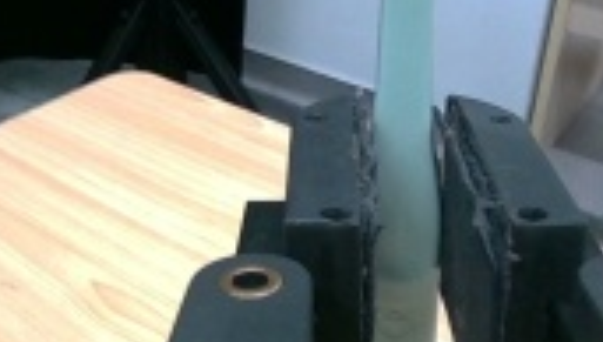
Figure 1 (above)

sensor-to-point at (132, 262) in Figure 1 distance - 39.2 centimeters
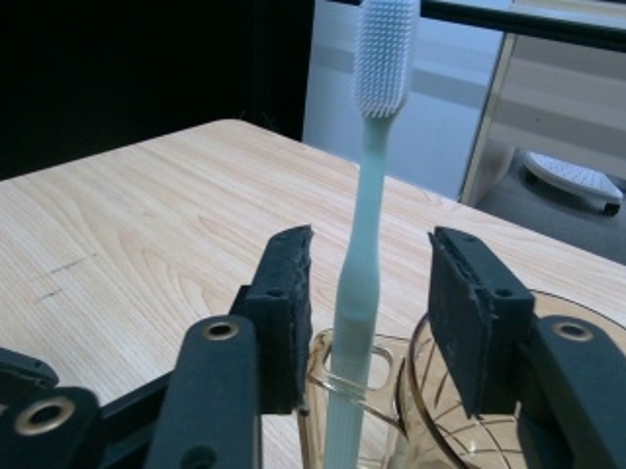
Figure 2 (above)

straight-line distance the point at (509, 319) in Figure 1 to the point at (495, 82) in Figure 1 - 158.9 centimeters
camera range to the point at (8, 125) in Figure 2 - 114.6 centimeters
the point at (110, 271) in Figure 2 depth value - 28.7 centimeters
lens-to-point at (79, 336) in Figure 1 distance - 34.9 centimeters
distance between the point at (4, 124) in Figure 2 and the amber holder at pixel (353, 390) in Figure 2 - 134.8 centimeters
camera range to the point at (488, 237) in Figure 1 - 8.1 centimeters
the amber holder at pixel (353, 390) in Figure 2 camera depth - 10.6 centimeters
